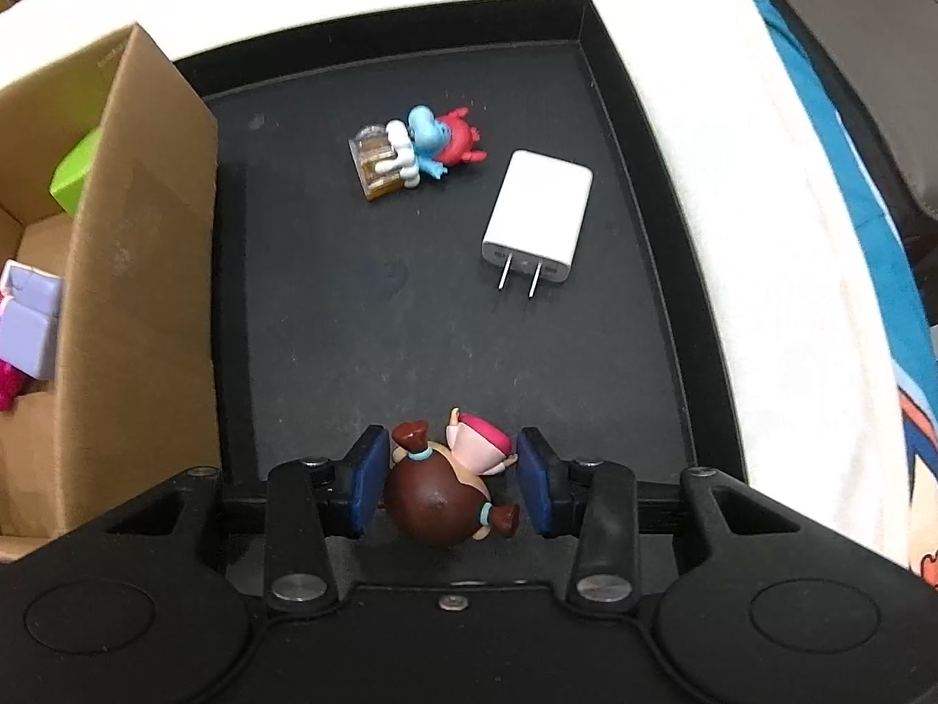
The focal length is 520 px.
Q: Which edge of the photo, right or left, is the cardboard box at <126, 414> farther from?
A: Right
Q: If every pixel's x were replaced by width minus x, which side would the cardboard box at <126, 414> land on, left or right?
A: Right
